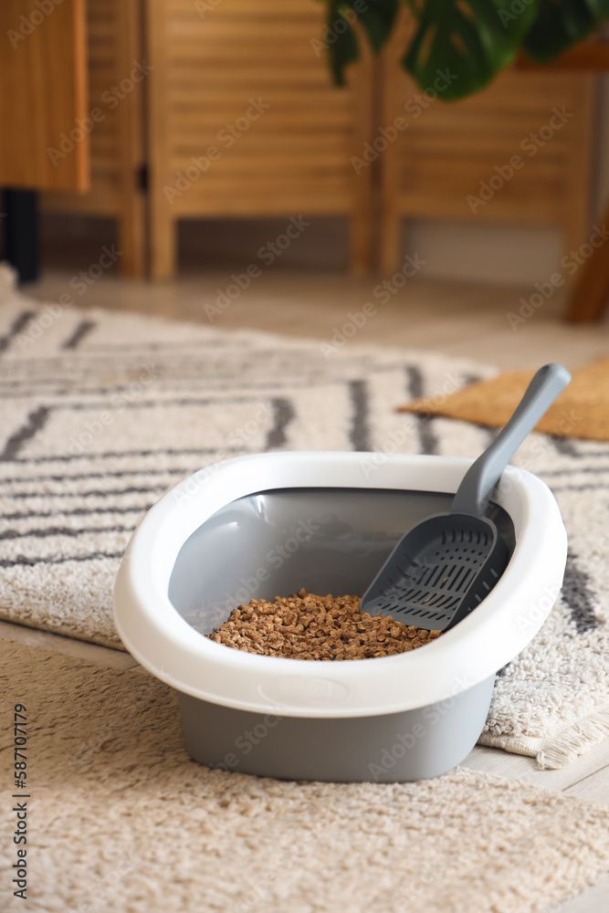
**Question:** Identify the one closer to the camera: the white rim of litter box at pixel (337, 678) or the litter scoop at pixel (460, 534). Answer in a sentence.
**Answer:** Of the two, the white rim of litter box at pixel (337, 678) and the litter scoop at pixel (460, 534), the one nearest the camera is the white rim of litter box.

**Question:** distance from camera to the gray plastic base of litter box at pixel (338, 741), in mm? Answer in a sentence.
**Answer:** Relative to the camera, the gray plastic base of litter box at pixel (338, 741) sits at a depth of 1109 millimetres.

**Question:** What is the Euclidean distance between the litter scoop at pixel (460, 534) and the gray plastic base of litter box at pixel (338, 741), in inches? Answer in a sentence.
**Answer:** distance from the litter scoop at pixel (460, 534) to the gray plastic base of litter box at pixel (338, 741) is roughly 10.3 inches

